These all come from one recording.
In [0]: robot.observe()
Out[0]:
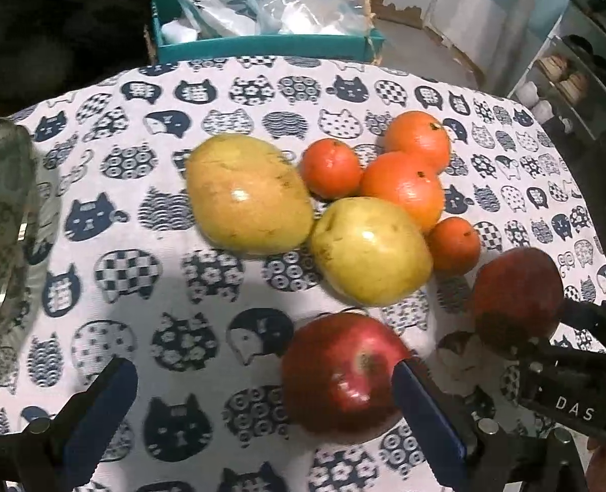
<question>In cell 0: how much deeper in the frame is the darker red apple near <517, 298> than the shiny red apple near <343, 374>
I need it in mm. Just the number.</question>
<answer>30</answer>
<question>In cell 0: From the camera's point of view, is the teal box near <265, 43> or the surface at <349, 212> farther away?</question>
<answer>teal box near <265, 43></answer>
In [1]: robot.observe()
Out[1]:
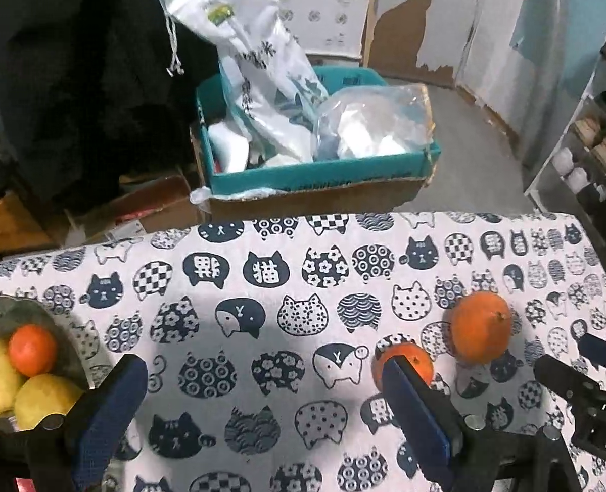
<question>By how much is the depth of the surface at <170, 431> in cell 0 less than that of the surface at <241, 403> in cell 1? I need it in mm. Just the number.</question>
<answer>68</answer>
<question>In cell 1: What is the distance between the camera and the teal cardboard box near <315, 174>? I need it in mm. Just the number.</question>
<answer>396</answer>
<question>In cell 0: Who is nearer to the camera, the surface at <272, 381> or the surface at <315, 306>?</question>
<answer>surface at <272, 381></answer>
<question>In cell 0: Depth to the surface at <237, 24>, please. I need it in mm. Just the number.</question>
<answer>380</answer>
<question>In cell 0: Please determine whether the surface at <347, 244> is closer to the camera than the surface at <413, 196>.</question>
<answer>Yes.</answer>
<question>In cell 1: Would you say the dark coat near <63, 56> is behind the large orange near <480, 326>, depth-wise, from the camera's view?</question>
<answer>Yes.</answer>
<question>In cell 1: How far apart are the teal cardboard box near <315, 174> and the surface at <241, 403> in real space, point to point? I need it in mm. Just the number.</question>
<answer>292</answer>
